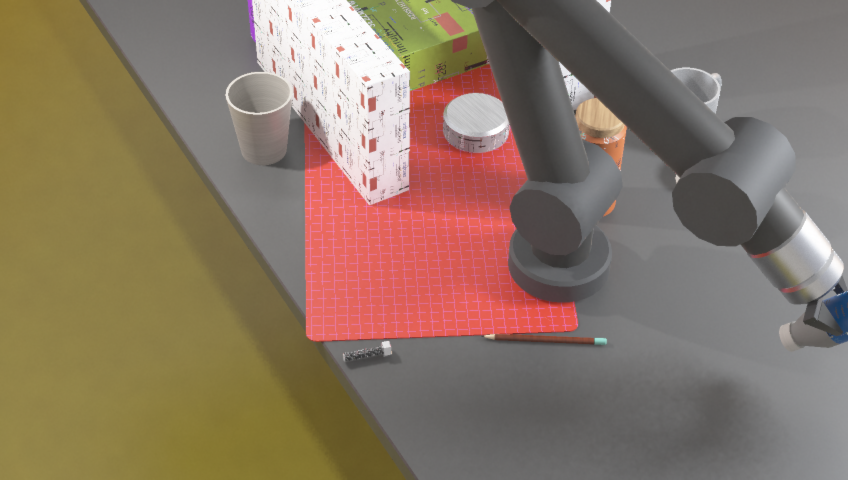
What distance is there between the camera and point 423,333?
1.655 metres

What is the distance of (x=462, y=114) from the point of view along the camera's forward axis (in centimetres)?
186.8

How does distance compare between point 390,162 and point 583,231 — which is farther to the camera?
point 390,162

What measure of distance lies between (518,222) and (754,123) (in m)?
0.300

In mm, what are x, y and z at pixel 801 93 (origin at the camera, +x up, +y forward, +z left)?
(196, 1964, -505)

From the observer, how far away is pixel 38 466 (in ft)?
8.099

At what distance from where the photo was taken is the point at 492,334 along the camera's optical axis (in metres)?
1.650

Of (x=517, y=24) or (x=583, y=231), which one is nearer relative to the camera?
(x=517, y=24)

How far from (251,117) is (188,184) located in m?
1.207

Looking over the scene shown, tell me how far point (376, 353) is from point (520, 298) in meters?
0.187

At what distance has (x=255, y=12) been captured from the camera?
75.72 inches

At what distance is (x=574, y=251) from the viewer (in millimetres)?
1665

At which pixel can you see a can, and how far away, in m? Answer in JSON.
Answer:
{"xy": [475, 123], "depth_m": 1.857}

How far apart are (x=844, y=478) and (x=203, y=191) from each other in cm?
170.4

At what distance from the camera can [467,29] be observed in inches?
76.56

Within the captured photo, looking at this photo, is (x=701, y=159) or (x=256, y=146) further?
(x=256, y=146)

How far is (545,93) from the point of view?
60.69 inches

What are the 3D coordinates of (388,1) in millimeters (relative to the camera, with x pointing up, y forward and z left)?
(322, 1986, 48)

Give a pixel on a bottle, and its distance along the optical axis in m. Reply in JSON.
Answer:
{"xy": [814, 335], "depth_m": 1.531}
